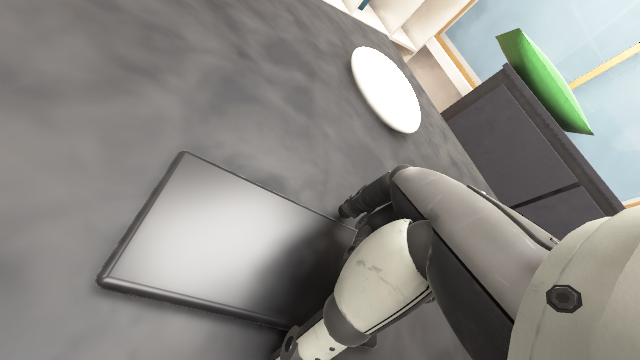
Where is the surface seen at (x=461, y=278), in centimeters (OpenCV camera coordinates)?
(3.2, 2.2, 5.5)

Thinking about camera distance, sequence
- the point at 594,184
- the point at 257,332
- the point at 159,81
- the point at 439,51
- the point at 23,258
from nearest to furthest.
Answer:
the point at 23,258
the point at 257,332
the point at 159,81
the point at 594,184
the point at 439,51

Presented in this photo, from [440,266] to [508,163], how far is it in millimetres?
1502

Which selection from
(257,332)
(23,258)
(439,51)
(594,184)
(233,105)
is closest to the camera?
(23,258)

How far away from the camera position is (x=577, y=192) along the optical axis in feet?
3.581

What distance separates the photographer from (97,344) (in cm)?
8.4

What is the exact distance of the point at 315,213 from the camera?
0.160 metres

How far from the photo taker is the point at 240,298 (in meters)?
0.110

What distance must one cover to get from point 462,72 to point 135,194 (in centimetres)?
207.0

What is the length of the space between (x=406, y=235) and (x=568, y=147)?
149.6 cm

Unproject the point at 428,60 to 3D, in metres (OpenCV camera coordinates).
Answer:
(0.857, -0.944, 1.960)

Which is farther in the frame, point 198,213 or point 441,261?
point 198,213

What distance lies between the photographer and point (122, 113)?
0.126m

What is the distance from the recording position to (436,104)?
1965 mm

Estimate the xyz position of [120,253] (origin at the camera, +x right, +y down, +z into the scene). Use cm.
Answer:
(-7.5, 2.8, 9.3)

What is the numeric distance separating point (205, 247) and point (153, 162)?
0.170 feet

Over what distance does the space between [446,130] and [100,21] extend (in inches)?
18.97

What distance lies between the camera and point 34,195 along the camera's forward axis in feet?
0.304

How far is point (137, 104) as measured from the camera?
0.133 metres

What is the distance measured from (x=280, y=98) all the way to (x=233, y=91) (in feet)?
0.137

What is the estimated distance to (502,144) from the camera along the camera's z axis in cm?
125.3

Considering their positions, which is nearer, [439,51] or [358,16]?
[358,16]

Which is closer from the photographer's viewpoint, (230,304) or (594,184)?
(230,304)
